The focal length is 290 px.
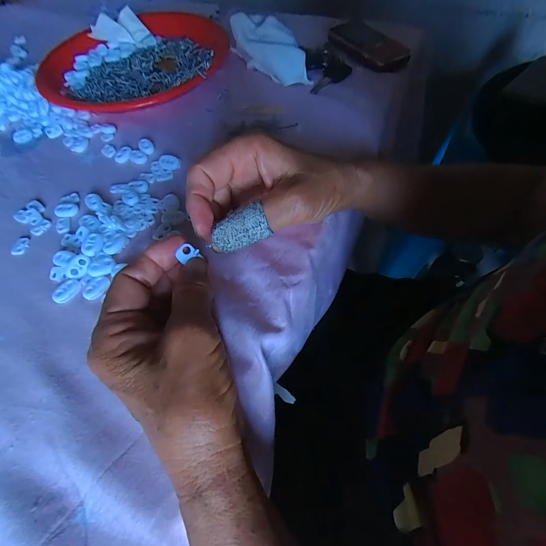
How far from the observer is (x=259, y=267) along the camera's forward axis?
0.241m

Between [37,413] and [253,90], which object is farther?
[253,90]

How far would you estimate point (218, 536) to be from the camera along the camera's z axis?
117mm

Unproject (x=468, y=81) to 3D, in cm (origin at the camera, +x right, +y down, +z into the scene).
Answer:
(40.4, -39.5, 62.0)

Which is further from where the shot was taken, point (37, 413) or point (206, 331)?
point (37, 413)

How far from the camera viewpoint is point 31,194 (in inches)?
12.19

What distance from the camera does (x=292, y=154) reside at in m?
0.203

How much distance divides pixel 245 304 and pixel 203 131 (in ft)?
0.775

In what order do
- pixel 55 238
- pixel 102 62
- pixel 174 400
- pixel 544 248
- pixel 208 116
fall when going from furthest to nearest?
1. pixel 102 62
2. pixel 208 116
3. pixel 55 238
4. pixel 544 248
5. pixel 174 400

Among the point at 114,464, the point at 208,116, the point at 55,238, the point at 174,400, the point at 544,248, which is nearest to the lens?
the point at 174,400

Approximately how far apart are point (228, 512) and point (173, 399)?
5.3 centimetres

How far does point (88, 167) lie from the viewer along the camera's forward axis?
1.081 feet

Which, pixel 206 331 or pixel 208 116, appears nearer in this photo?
pixel 206 331

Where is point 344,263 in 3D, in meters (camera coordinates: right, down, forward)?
(0.073, -0.009, 0.300)

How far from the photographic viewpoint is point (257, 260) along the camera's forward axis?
0.800 ft

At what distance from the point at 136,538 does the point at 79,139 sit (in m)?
0.392

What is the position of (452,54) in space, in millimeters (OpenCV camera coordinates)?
(365, -445, 613)

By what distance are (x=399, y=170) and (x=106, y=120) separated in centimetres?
34.4

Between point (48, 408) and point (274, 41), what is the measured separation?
438mm

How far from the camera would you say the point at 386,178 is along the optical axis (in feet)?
0.774

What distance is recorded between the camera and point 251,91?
0.387m

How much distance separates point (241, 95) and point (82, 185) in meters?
0.222

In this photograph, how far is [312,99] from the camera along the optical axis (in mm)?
358
